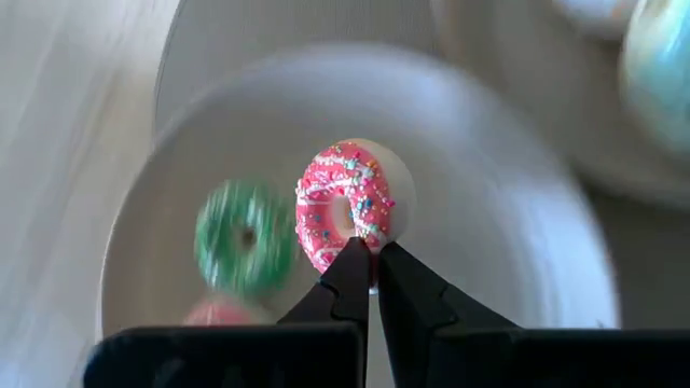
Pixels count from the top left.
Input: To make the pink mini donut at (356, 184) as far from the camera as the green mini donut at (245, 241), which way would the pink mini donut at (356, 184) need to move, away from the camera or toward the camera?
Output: Away from the camera
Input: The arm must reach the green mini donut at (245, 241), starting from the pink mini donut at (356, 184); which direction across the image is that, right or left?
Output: Left
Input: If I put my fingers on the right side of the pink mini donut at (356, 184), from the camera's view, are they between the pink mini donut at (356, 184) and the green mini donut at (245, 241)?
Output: No
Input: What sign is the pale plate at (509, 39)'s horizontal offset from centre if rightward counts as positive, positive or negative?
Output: Positive
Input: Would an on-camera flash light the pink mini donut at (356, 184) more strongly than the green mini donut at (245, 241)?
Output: Yes
